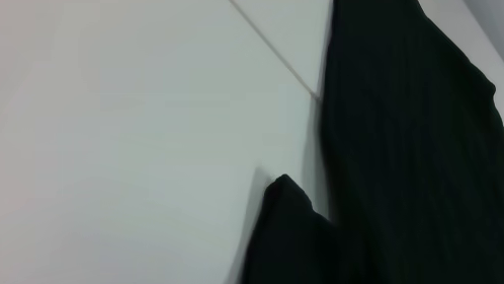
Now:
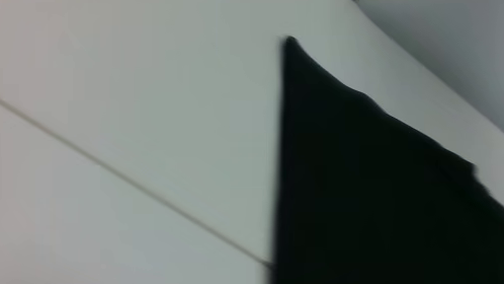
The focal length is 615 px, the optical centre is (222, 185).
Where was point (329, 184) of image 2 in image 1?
[373, 52]
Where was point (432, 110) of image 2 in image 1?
[459, 32]
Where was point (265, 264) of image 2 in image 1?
[313, 95]
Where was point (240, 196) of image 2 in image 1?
[298, 29]
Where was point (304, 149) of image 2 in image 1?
[355, 13]
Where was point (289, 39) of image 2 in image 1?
out of view
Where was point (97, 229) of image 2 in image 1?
[177, 0]
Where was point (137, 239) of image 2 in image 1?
[210, 26]
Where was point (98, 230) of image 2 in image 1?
[177, 2]
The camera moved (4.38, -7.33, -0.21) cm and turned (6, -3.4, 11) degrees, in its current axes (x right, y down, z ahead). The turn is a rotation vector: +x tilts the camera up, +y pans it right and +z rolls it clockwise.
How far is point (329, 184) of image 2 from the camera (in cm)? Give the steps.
In image 1: (373, 52)
Lens distortion: small
With the camera's turn undone = (373, 52) rotated by (-6, 3.4, -11) degrees = (387, 87)
Parallax in y = 87 - 184 = -97 px
Pixels from centre = 87 - 185 = -98 px
Depth = (focal length * move down - pixels from centre * move ahead) / parallax = (615 * (-7.33) - (-98) * (-0.21)) / (-97) = (-4507.95 - 20.58) / (-97) = -4528.53 / (-97) = 46.7 cm
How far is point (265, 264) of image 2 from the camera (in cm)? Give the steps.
In image 1: (313, 95)
Lens distortion: small
With the camera's turn undone = (313, 95) rotated by (-6, 3.4, -11) degrees = (336, 140)
Parallax in y = 140 - 264 = -124 px
Pixels from centre = 140 - 185 = -45 px
Depth = (focal length * move down - pixels from centre * move ahead) / parallax = (615 * (-7.33) - (-45) * (-0.21)) / (-124) = (-4507.95 - 9.45) / (-124) = -4517.4 / (-124) = 36.4 cm
